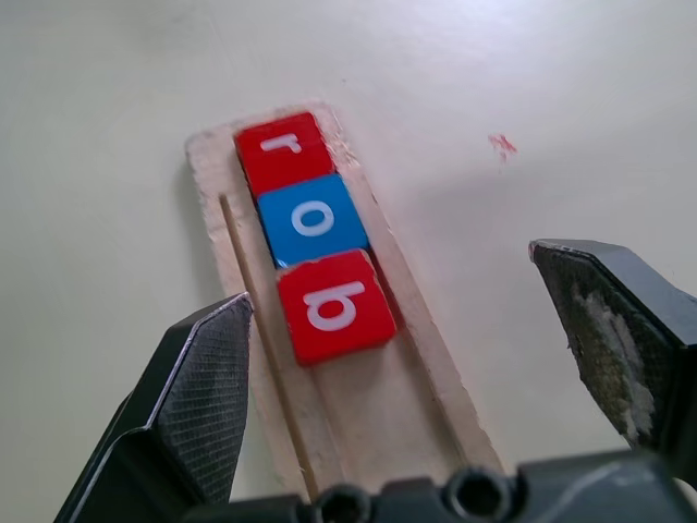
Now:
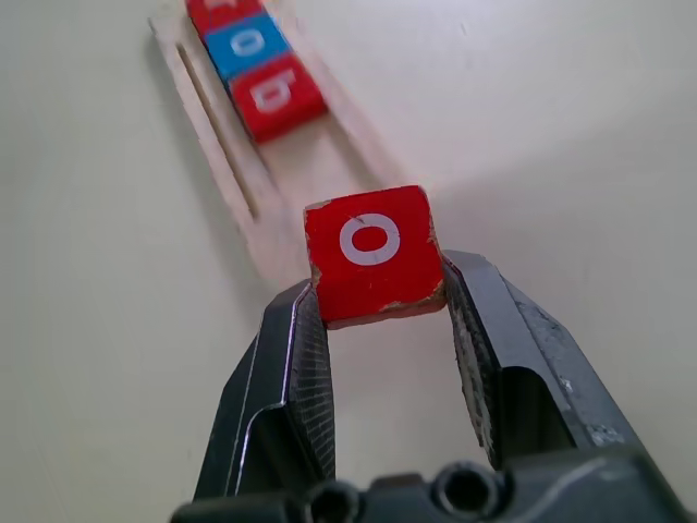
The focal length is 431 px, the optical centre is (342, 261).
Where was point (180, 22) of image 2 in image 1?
[226, 163]
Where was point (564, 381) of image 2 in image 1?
on the gripper
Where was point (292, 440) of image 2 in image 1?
on the gripper
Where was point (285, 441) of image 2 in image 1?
on the gripper
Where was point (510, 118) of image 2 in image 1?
hidden
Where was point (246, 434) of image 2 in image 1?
on the gripper
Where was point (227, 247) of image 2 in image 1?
out of view
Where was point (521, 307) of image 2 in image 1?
on the gripper
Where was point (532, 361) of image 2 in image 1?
on the gripper
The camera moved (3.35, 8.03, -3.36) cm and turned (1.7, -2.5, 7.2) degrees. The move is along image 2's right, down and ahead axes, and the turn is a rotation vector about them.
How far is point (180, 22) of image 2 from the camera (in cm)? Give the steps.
In image 1: (226, 163)
Lens distortion: small
Corrected for the turn = (226, 163) rotated by (-1.7, 2.5, -7.2) degrees = (236, 191)
Shift in y = 191 - 22 = 169 px
Pixels from centre = 191 - 261 = -70 px
Depth = (focal length * move down - pixels from centre * move ahead) / shift = (431 * 8.03 - (-70) * (-3.36)) / 169 = (3460.93 - 235.2) / 169 = 3225.73 / 169 = 19.1 cm
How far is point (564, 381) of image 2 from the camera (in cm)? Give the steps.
In image 1: it moves with the camera, so can't triangulate
Depth by eye ~ 5.8 cm
